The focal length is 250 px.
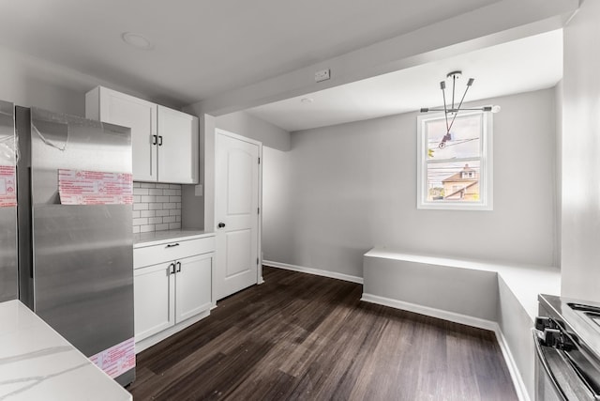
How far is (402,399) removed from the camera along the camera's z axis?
1.62 m

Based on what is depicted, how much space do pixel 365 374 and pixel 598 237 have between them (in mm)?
1575

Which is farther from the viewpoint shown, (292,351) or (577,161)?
(292,351)

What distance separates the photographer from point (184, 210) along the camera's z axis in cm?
302

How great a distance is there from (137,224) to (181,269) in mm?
694

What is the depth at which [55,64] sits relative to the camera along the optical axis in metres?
2.06

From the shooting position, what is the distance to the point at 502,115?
2875 millimetres

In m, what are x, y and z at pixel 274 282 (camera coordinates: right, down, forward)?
(-0.39, 1.23, 3.82)

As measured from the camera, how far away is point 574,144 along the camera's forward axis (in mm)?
1299

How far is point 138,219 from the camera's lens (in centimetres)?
257

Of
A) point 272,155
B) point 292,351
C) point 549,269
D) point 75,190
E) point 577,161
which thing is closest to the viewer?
point 577,161

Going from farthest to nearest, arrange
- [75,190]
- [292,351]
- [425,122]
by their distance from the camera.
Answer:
[425,122] → [292,351] → [75,190]

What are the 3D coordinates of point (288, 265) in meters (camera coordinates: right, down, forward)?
(-0.21, 1.15, 4.50)

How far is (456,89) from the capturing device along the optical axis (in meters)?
2.66

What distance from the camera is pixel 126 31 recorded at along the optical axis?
1.68 meters

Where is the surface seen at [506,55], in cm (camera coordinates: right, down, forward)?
(167, -117, 204)

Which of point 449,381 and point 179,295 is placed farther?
point 179,295

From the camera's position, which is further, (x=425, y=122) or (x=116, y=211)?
(x=425, y=122)

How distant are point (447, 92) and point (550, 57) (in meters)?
0.81

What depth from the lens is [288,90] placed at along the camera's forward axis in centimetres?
223

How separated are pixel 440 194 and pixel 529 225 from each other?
3.04 ft

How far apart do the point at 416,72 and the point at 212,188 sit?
240 centimetres

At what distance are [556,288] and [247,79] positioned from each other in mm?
3129
